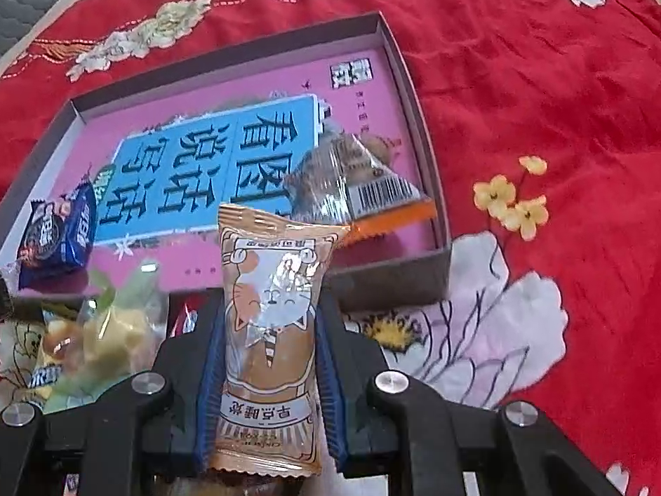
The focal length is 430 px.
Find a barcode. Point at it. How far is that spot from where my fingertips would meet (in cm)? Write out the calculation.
Where the fingertips would meet: pixel (275, 308), depth ≈ 12.9 cm
Barcode: pixel (372, 196), depth ≈ 17.8 cm
Forward = object depth - fingertip depth = 17.8 - 12.9 = 4.9 cm
Right of the fingertips ≈ 4.1 cm
Down from the fingertips ≈ -3.3 cm
Straight-line distance = √(forward² + right² + down²) = √(4.9² + 4.1² + (-3.3)²) = 7.2 cm
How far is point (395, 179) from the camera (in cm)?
17.7
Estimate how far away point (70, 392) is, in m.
0.162
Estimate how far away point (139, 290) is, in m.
0.173
